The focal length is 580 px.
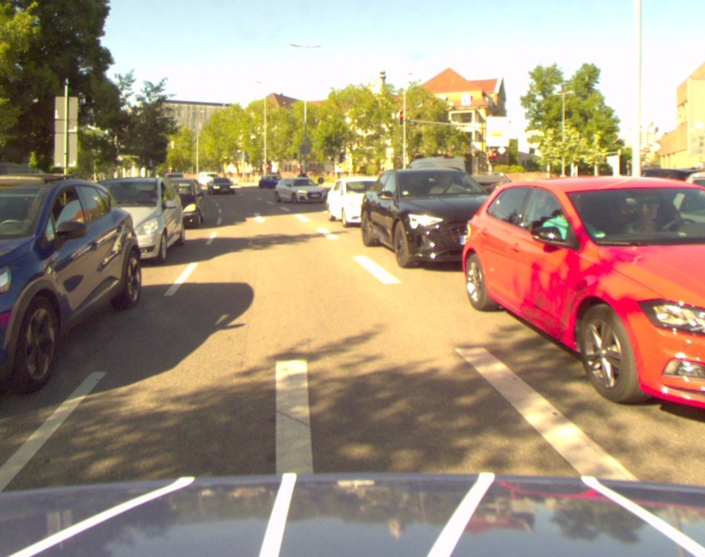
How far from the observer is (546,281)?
4745 mm

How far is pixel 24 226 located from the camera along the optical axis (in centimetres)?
513

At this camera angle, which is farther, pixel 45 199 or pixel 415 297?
pixel 415 297

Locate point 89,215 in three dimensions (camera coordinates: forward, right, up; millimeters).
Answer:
(5837, -2786, 654)

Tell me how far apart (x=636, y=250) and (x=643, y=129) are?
11.0m

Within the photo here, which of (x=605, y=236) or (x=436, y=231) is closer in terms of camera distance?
(x=605, y=236)

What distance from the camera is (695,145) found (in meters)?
12.5

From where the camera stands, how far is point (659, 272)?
167 inches

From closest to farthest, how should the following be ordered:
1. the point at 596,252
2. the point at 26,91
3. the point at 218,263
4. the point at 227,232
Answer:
the point at 596,252
the point at 218,263
the point at 227,232
the point at 26,91

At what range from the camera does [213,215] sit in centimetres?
2369

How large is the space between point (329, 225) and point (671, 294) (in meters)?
15.2

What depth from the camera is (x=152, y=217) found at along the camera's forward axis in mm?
10233

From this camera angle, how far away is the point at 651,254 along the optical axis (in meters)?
5.41

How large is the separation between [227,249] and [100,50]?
71.2 feet

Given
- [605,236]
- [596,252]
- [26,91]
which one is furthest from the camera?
[26,91]

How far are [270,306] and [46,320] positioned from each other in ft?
11.2

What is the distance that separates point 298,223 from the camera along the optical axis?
19.8m

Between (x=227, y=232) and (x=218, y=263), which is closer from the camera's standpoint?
(x=218, y=263)

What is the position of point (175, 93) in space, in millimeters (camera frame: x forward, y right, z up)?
(30693, -10057, 10268)

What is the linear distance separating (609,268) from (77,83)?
3390 centimetres

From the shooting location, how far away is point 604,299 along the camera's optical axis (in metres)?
4.05

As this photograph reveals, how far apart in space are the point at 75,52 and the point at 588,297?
30665mm

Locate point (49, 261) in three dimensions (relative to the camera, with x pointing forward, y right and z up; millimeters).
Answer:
(4607, -2520, 138)
